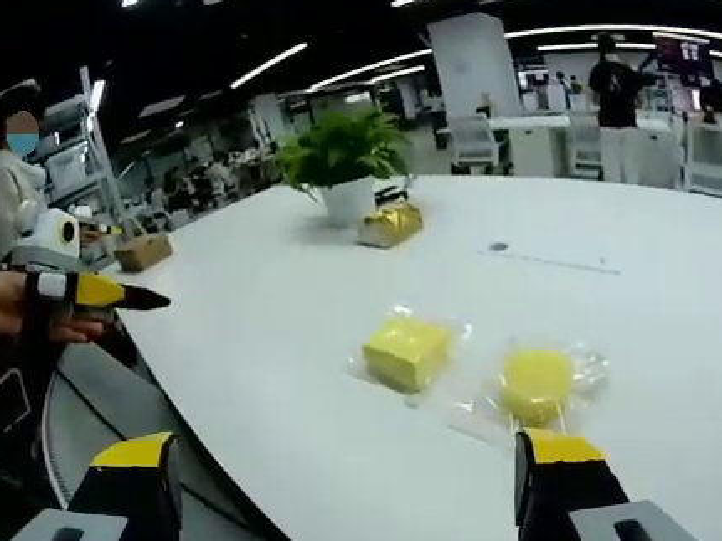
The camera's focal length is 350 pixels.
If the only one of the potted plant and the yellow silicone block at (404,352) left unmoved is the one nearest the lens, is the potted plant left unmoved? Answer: no
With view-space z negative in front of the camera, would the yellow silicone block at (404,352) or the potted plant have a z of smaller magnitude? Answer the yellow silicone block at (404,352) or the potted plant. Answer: the yellow silicone block
